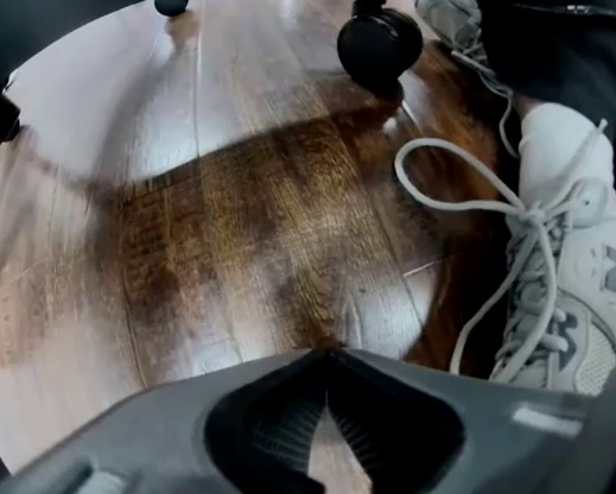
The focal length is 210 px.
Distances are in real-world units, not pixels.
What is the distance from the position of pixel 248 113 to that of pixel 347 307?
15.5 cm

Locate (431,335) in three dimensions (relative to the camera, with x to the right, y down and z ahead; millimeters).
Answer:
(72, 52, 106)

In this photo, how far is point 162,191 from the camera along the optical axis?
5.05 inches

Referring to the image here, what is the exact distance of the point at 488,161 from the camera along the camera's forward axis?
0.136 m

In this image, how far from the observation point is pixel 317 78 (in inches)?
6.12

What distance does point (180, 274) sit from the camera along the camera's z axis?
115mm

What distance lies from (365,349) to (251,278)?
2.92 inches

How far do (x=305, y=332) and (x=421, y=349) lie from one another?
0.223ft

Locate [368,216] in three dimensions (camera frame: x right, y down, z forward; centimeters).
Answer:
(3.7, -1.8, 12.4)

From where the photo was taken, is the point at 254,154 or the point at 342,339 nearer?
the point at 342,339

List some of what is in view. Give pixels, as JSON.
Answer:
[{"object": "floor", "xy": [330, 454]}]

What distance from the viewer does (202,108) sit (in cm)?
14.7

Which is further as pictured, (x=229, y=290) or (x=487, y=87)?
(x=487, y=87)

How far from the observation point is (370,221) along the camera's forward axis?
123mm

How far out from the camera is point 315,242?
4.72 inches

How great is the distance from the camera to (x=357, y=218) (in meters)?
0.123

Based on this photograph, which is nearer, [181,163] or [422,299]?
[422,299]

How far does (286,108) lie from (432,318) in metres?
0.180
